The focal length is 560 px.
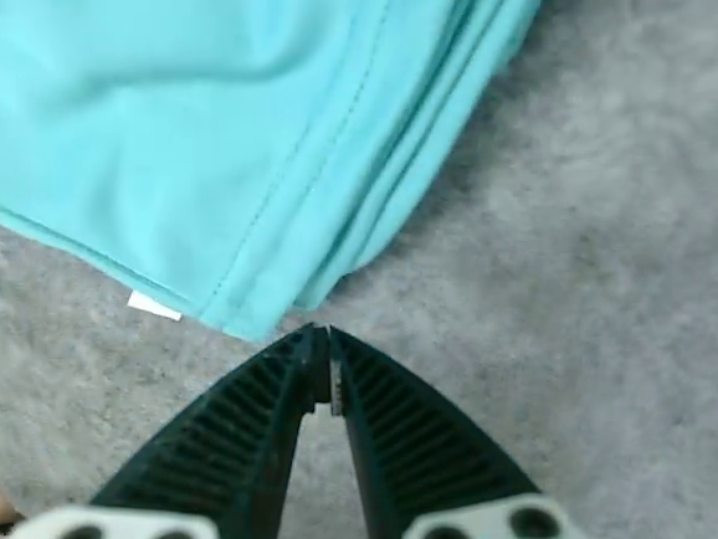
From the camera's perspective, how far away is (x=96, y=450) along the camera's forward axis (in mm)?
225

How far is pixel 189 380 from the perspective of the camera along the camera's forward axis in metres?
0.199

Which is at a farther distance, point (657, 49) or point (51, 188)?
point (51, 188)

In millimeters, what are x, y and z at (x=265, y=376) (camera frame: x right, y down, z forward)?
(-19, 21, 113)

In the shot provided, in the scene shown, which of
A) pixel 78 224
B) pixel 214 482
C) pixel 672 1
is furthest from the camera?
pixel 78 224

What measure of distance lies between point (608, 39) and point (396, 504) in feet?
0.354

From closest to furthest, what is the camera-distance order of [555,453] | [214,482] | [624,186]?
[214,482] → [624,186] → [555,453]

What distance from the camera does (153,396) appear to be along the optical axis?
0.206 metres

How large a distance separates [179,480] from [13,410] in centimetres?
17.1

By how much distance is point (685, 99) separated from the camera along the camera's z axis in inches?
5.09

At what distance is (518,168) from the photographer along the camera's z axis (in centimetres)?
14.5

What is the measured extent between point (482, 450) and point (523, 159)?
0.080 meters

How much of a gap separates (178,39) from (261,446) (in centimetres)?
9.9

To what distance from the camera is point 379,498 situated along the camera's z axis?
8.5 centimetres

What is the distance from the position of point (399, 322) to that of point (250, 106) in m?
0.078

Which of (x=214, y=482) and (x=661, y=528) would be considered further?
(x=661, y=528)

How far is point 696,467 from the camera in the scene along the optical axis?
192 millimetres

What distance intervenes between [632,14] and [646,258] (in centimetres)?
6.4

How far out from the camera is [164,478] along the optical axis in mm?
87

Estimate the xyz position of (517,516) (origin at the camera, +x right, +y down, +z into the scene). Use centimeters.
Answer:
(2.2, 3.5, 8.0)

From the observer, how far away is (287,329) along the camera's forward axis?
7.17 inches

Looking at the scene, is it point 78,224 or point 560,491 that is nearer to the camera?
point 78,224

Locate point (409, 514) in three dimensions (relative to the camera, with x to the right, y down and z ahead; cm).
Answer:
(0.7, 3.5, 8.1)
